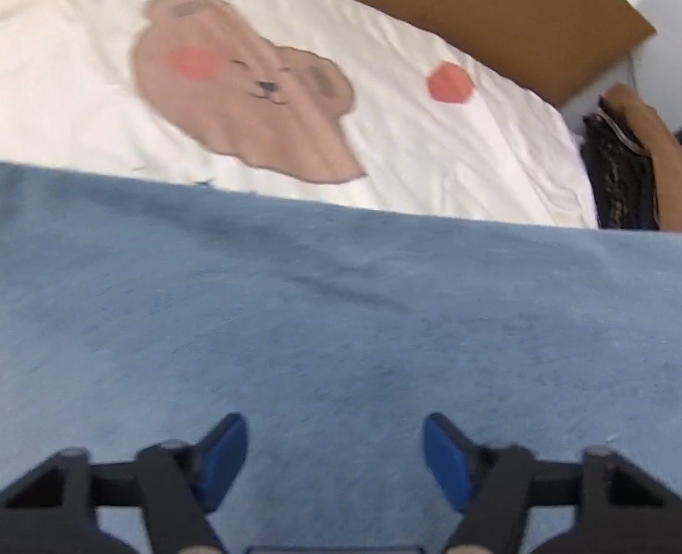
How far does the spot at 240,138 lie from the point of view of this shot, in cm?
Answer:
about 31.4 centimeters
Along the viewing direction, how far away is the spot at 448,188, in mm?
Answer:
about 405 millimeters
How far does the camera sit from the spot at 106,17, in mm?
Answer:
about 299 millimeters
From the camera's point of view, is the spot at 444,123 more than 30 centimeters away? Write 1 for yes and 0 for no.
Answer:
1
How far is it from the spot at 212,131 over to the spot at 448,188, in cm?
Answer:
about 21.3 centimeters
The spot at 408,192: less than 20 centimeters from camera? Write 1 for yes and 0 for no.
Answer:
0
